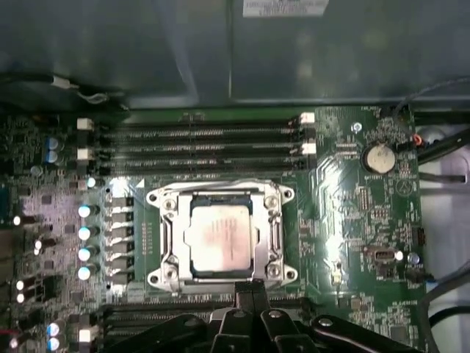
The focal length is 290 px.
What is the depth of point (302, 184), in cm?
20.6
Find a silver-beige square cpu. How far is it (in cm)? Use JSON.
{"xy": [221, 237], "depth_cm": 19.4}
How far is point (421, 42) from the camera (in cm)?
13.0
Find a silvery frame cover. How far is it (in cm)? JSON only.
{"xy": [273, 238], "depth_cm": 19.7}
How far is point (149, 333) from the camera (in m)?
0.094
